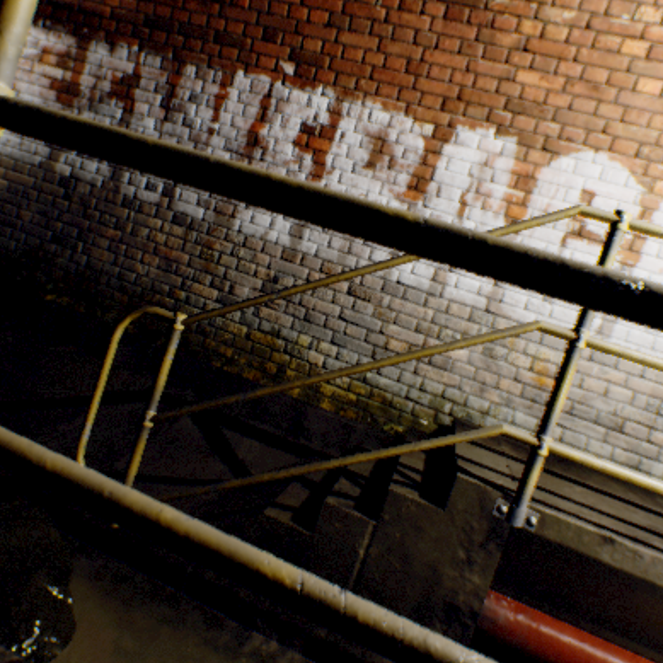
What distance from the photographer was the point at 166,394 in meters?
3.94

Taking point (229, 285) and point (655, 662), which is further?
point (229, 285)

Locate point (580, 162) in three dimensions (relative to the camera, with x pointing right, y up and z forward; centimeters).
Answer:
(159, 110, 350)

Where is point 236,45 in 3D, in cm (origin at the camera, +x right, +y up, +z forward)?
(-72, 215, 392)

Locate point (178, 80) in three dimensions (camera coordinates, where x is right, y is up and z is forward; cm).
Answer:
(-120, 195, 407)

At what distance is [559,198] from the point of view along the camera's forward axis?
3.55 metres

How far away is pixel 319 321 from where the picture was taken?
3.94 meters

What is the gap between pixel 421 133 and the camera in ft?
12.1

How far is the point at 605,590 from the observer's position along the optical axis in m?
2.39

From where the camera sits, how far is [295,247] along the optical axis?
13.0 ft

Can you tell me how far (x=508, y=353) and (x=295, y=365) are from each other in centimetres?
148

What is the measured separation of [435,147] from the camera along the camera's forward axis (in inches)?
145

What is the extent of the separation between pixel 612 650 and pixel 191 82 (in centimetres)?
426

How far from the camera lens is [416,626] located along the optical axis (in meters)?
0.67

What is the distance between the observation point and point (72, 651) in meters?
2.08

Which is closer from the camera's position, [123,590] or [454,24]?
[123,590]

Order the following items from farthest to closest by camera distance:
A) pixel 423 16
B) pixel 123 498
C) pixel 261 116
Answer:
pixel 261 116 > pixel 423 16 > pixel 123 498

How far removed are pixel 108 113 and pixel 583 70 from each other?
349 cm

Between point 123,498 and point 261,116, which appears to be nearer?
point 123,498

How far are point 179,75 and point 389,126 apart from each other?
1.70 m

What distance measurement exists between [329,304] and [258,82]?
173cm

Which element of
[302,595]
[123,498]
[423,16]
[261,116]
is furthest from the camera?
[261,116]

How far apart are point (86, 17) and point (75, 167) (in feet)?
3.95
